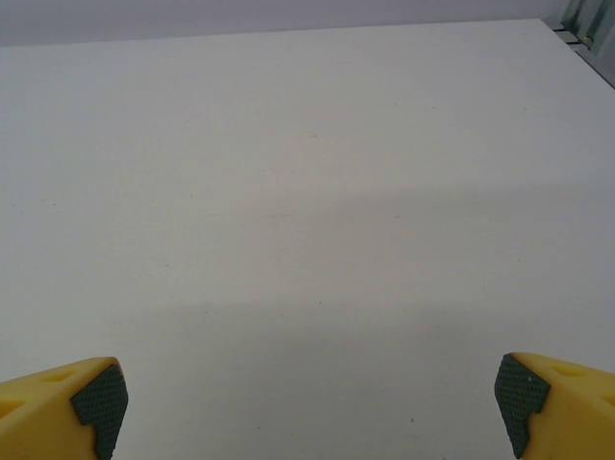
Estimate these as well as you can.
the spot at pixel (568,48) depth estimate: 0.311 meters
the spot at pixel (588,215) depth estimate: 0.195 meters
the spot at pixel (554,68) depth estimate: 0.291 meters
the spot at pixel (193,362) depth estimate: 0.157 meters
